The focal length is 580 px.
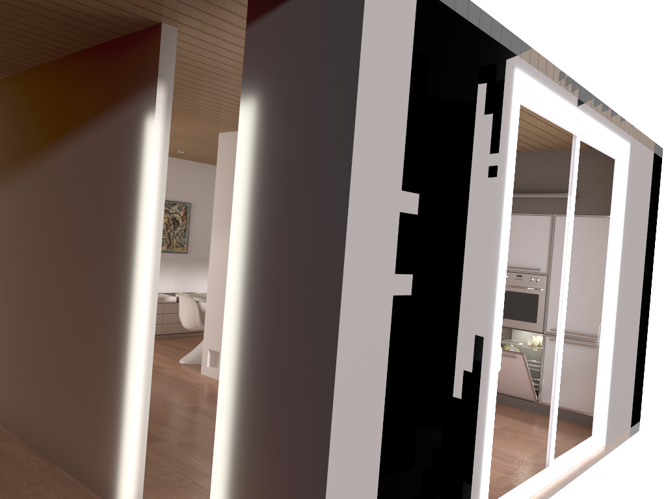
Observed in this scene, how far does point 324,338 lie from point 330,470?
0.50 meters

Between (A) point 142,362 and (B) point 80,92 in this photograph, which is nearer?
(A) point 142,362

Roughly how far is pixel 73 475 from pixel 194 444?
93 cm

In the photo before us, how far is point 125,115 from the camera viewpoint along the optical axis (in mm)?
3347

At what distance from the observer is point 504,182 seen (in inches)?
126

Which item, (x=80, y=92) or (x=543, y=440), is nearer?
(x=80, y=92)

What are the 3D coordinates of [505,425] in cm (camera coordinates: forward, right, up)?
(540, 162, -165)

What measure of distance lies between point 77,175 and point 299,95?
6.56ft

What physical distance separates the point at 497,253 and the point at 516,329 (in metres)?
3.21

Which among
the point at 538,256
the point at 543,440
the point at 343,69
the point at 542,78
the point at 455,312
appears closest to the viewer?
the point at 343,69

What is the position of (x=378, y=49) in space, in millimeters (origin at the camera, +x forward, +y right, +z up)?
(2278, 178, 792)

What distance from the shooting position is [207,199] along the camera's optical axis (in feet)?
30.9

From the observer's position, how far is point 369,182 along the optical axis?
7.53 ft

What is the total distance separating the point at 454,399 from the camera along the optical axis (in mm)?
2937

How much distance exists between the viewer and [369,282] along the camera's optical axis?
7.67ft

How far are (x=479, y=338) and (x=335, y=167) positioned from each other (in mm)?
1393

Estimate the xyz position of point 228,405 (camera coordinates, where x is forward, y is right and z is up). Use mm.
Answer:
(2622, -475, -711)

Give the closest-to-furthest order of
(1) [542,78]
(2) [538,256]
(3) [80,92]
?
(1) [542,78] < (3) [80,92] < (2) [538,256]

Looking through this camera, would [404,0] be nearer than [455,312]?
Yes

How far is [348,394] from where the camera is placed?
228 cm

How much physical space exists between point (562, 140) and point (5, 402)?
519 centimetres

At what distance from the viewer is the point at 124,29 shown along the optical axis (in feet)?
10.8

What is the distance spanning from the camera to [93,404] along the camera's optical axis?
344 centimetres
